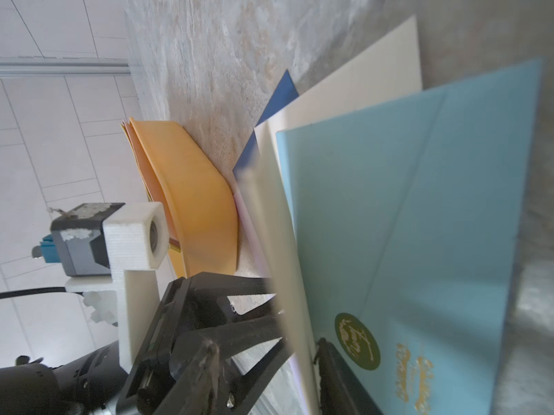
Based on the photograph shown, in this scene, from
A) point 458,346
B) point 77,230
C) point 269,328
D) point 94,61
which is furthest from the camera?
point 94,61

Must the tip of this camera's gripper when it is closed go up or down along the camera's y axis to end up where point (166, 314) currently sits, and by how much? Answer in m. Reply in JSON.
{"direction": "down", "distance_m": 0.020}

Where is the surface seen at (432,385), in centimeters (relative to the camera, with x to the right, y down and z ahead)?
(6.8, 7.2, 10.1)

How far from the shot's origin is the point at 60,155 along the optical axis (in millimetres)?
641

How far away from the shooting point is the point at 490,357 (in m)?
0.083

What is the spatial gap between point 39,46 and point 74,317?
67.6 centimetres

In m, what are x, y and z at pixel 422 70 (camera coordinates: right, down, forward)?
(0.048, -0.042, 0.081)

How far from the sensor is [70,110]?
0.657 metres

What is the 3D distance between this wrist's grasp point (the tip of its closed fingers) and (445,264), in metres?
0.074

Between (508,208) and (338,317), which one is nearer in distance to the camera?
(508,208)

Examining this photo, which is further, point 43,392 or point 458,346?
point 43,392

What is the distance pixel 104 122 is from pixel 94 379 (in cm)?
76.0

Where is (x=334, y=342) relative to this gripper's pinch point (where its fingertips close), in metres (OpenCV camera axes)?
(0.042, 0.028, 0.058)

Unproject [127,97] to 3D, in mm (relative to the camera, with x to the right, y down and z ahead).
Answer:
(-474, -324, 728)

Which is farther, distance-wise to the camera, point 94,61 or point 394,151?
point 94,61

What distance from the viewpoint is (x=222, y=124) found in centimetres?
22.9

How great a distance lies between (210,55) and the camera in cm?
21.2

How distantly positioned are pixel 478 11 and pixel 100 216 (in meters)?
0.174

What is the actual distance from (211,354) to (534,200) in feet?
0.352

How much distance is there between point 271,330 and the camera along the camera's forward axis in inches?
6.17

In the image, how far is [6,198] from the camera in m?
0.579

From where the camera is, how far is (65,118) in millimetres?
651

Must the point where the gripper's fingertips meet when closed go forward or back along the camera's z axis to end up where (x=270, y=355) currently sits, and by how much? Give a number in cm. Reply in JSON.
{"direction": "forward", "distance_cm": 6.4}

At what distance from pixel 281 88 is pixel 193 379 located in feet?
0.459

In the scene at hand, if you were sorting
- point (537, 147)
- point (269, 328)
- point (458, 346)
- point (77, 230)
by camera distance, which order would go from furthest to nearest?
point (269, 328) → point (77, 230) → point (458, 346) → point (537, 147)

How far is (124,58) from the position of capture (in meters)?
0.689

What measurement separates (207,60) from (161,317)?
0.212 metres
